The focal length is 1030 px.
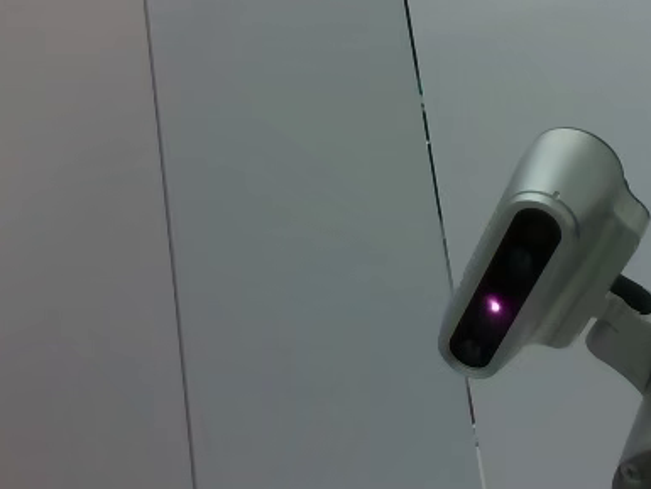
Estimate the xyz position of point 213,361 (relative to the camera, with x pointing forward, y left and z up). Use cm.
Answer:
(66.3, 7.1, -7.4)

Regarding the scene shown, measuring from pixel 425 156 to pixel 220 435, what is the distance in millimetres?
401

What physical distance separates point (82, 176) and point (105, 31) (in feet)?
0.324

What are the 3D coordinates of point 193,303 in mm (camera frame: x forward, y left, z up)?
(655, 83, -37)

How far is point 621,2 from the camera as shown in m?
0.877

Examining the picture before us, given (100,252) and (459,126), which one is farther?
(459,126)

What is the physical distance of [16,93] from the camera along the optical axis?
0.562m

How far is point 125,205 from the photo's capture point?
61.9 centimetres

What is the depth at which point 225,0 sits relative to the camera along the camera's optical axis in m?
0.738

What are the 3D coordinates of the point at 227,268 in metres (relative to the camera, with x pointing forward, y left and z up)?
(0.691, 0.065, -0.016)

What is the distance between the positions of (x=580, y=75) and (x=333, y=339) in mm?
330

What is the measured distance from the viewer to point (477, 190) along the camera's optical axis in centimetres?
94.6

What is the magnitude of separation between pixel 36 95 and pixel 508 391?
0.537m

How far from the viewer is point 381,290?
856 millimetres

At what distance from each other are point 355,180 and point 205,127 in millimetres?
192

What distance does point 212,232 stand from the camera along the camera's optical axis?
2.241 feet

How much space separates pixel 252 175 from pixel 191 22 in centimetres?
11.4

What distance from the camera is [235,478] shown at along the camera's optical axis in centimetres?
66.2

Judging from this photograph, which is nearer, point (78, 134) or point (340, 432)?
point (78, 134)

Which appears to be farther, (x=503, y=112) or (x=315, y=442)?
(x=503, y=112)

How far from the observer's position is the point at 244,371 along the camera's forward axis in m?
0.687

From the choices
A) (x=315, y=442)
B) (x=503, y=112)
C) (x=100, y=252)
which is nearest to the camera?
(x=100, y=252)

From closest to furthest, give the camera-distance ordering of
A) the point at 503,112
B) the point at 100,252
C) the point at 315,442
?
the point at 100,252
the point at 315,442
the point at 503,112
